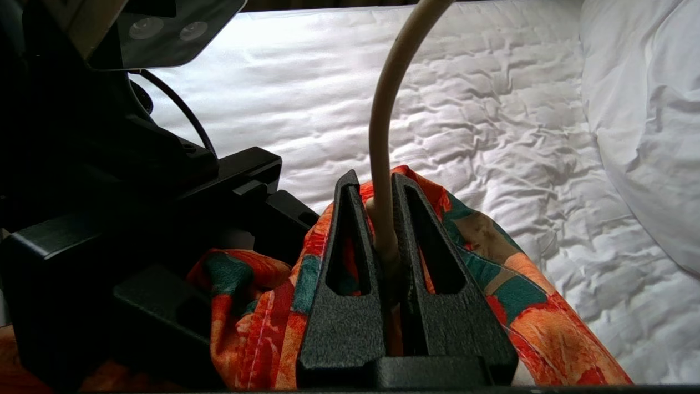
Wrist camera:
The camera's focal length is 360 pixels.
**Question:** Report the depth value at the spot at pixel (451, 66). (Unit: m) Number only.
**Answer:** 0.830

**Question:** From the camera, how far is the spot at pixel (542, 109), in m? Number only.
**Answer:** 0.842

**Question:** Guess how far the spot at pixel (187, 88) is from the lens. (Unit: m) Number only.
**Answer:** 0.617

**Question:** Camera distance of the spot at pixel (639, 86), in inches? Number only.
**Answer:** 30.2

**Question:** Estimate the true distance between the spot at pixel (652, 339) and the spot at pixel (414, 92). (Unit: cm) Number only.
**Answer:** 63.4

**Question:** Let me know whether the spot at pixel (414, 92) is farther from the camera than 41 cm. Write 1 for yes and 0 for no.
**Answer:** 1

